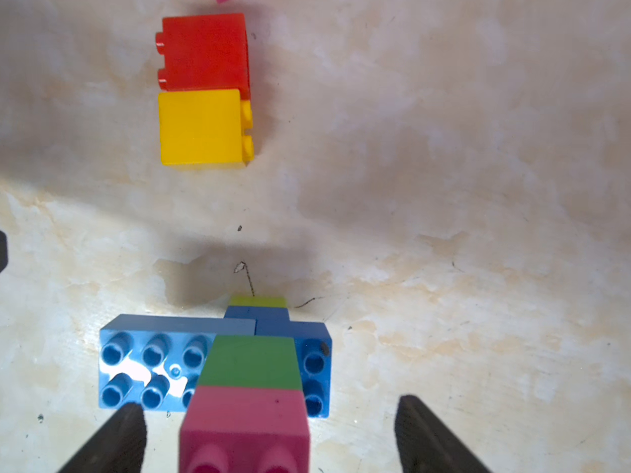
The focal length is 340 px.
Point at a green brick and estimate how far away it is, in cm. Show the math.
Position in the image: (251, 362)
Opposite edges: (206, 360), (297, 364)
Size in the image = √((297 - 206)² + (364 - 360)²) = 91 px
Real size ≈ 3.1 cm
Distance from the camera = focal length × real size / size in the image = 340 × 3.1 / 91 = 11.6 cm
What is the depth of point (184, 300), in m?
0.196
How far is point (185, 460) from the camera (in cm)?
8.0
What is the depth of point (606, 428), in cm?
20.1
